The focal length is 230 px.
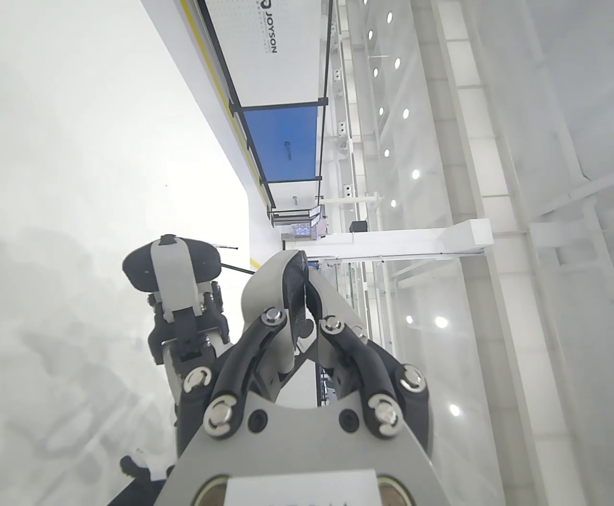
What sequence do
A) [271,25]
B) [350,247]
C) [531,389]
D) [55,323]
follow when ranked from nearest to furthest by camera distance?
[55,323]
[271,25]
[531,389]
[350,247]

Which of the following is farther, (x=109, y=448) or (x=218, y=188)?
(x=218, y=188)

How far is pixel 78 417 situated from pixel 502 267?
3.836 m

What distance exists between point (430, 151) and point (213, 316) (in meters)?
5.363

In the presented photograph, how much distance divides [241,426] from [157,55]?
18.74 inches

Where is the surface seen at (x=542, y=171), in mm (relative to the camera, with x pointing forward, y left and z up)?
(2514, -2842, 1170)

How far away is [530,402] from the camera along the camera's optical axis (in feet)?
7.392

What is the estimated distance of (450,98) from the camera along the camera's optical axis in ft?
12.814

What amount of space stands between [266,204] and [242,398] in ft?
13.369

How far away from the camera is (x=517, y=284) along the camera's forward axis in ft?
8.769

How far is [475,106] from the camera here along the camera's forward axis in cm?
329.1

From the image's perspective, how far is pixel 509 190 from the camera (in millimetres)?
3012

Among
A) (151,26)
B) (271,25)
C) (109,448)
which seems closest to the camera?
(109,448)

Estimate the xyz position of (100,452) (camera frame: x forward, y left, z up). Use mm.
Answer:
(192, 190, -170)

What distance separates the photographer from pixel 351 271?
6143mm

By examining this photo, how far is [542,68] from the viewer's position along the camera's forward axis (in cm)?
241.3

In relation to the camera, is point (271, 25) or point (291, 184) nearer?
point (271, 25)

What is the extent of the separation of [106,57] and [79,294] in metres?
0.251

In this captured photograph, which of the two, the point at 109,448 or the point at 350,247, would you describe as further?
the point at 350,247

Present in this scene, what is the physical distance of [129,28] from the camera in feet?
0.833

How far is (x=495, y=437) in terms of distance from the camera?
2.860 m

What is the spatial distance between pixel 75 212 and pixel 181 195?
0.181 m

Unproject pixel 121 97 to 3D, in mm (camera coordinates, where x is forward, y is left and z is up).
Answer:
(242, 211, 196)
